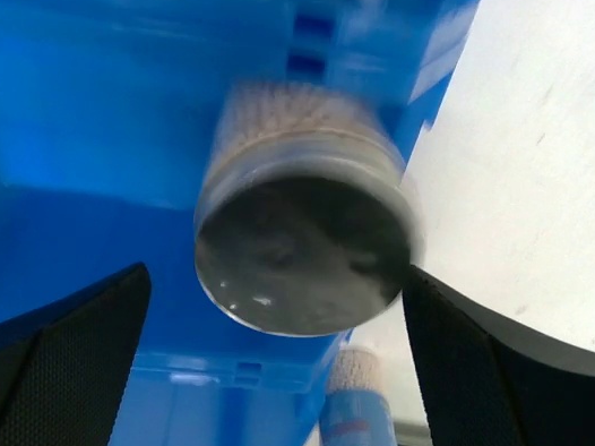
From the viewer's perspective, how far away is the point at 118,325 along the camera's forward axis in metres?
0.124

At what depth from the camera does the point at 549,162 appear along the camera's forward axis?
0.276 metres

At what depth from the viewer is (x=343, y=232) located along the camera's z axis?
110mm

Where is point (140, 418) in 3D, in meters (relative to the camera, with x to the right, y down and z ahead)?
(-0.117, 0.146, 0.327)

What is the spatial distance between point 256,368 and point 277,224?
0.407 ft

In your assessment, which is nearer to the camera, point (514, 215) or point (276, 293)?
point (276, 293)

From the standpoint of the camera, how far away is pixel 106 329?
0.116 metres

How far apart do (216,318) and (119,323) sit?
0.332 feet

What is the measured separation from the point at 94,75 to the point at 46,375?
18.8 cm

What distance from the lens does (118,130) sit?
250 mm

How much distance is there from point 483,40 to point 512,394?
0.682ft

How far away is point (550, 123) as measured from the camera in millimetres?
260

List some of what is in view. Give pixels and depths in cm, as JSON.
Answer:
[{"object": "silver-capped bottle", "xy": [302, 242], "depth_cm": 11.1}]

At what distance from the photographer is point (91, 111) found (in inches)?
9.56

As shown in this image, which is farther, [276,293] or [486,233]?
[486,233]

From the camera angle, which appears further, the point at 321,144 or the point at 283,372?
the point at 283,372

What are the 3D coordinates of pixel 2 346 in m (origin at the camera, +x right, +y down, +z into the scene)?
(-0.052, 0.022, 0.077)

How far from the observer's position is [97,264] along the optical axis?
0.239 metres
